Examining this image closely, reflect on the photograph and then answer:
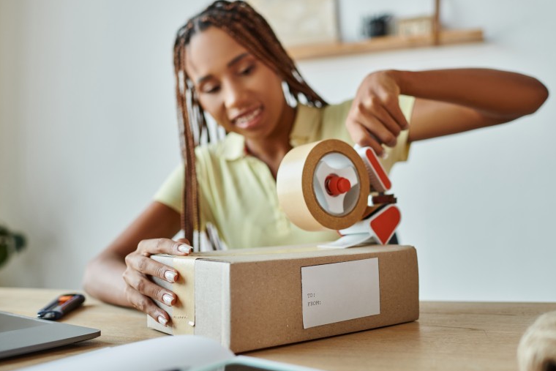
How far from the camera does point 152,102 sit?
8.58 ft

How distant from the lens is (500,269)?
6.85 feet

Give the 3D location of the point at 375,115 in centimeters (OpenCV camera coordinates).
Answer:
(14, -10, 77)

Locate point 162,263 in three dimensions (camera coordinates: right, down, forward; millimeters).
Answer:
(-150, 102, 690)

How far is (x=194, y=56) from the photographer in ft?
3.85

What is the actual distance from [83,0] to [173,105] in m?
0.76

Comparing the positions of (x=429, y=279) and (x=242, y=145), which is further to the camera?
(x=429, y=279)

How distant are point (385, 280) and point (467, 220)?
153 centimetres

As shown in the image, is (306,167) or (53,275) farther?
(53,275)

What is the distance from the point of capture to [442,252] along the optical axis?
2148 mm

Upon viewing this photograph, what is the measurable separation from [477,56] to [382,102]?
1.51 m

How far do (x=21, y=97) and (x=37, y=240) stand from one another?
2.57ft

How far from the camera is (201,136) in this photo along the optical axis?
1397 mm

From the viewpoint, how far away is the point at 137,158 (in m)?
2.62

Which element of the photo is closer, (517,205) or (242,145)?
(242,145)

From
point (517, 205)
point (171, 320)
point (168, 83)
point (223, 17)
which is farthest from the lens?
point (168, 83)

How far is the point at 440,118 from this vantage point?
45.4 inches

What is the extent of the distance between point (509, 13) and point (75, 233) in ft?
7.38

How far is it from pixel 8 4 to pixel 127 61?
0.82m

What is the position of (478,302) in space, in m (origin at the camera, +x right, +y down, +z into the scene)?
(0.34, 0.20, 0.89)

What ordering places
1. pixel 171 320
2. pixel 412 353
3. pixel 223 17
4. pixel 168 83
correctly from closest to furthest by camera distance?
pixel 412 353 → pixel 171 320 → pixel 223 17 → pixel 168 83

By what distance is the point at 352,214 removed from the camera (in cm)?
72

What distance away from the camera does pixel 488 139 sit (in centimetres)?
210
